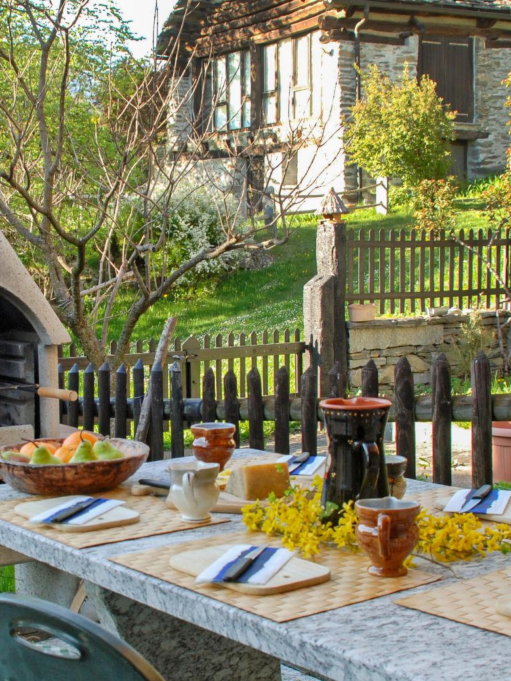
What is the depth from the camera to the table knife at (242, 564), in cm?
197.7
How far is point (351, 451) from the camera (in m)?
2.26
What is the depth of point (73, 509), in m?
2.58
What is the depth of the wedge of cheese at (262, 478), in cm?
261.9
